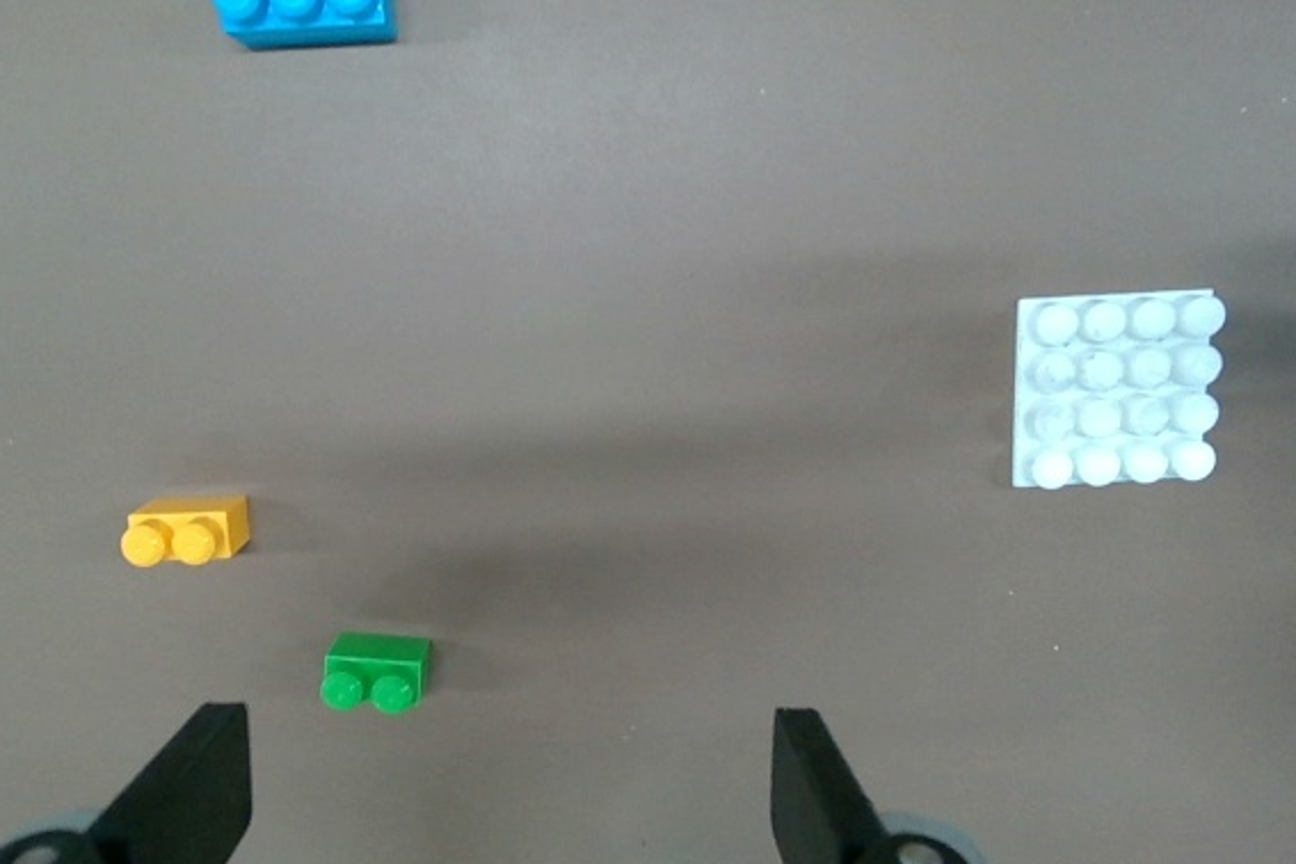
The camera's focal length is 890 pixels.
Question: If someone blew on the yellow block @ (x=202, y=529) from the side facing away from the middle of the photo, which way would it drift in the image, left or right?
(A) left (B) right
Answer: (B)

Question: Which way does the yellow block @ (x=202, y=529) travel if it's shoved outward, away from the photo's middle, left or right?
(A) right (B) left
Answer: (B)

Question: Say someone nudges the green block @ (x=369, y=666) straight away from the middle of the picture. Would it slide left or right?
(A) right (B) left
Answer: (B)

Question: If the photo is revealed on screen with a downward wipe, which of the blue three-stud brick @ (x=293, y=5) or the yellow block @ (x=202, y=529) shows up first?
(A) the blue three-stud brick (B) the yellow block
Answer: (A)

